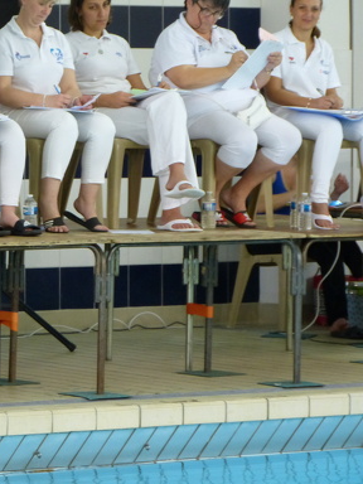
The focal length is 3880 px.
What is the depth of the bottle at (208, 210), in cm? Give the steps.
Edge pixels: (208, 191), (208, 229)
Actual size: about 19.4 cm
Size in the image = 229 - 191 = 38 px
Depth = focal length * actual size / size in the image = 3880 * 19.4 / 38 = 1980.8 cm
